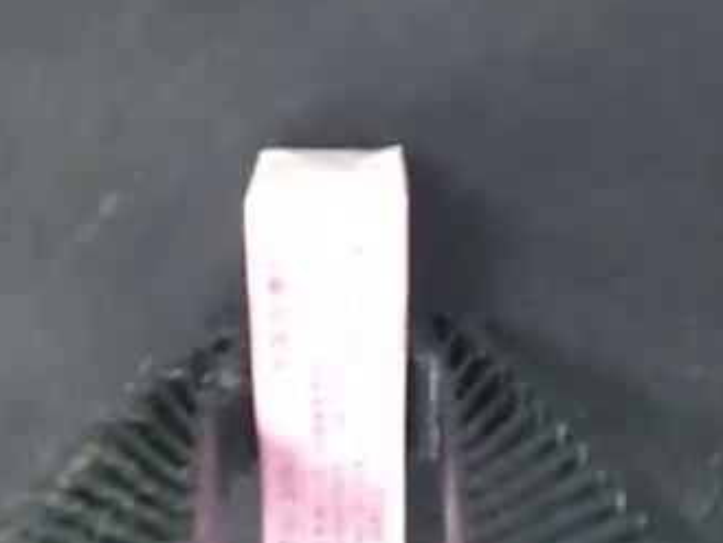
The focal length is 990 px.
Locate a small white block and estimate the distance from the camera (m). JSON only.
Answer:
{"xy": [326, 247], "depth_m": 0.105}

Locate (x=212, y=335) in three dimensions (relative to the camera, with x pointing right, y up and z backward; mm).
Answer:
(-18, -8, -123)

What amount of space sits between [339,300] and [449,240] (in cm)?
2.1

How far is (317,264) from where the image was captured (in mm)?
106

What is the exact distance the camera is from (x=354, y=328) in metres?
0.11

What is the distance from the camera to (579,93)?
0.12 metres

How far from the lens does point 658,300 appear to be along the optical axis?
12.6 centimetres

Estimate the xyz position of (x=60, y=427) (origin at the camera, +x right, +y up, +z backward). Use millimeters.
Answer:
(-37, -19, -127)

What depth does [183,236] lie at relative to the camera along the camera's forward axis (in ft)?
0.39

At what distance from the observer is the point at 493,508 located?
97 mm

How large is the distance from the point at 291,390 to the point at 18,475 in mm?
39

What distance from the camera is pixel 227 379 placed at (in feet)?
0.38

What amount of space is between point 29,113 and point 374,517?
6.2cm

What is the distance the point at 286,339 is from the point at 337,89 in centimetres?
3.0

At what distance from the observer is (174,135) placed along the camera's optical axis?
4.57 inches
